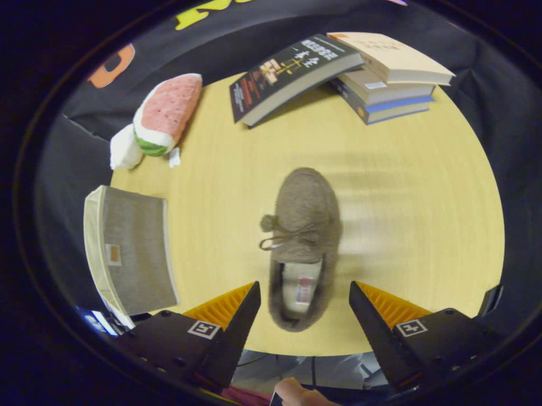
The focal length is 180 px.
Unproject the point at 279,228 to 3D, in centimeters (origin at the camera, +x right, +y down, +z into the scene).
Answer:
(0.9, 3.2, 20.4)

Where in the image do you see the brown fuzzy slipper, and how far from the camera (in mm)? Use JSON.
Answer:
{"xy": [302, 242], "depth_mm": 183}

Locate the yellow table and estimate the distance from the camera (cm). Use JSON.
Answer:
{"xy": [423, 225], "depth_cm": 19.5}

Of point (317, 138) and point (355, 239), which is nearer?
point (355, 239)

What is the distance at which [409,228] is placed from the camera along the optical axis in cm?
20.4

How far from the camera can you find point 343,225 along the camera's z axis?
9.45 inches

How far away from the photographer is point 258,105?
27.8cm

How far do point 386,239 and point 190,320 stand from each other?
25.2cm

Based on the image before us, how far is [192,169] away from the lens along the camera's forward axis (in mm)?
367

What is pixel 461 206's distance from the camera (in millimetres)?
172

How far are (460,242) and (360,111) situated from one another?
0.314 m

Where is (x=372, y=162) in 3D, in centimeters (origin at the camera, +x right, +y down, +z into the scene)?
(15.4, -7.4, 24.5)

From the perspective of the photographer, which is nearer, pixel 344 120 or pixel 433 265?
pixel 433 265

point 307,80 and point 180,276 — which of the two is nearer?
point 307,80

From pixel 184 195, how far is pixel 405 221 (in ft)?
1.347

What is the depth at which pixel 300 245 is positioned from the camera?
18.3cm

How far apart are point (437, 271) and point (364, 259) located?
13.0 cm

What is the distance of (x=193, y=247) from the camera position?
12.71 inches

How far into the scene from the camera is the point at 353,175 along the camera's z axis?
0.252m
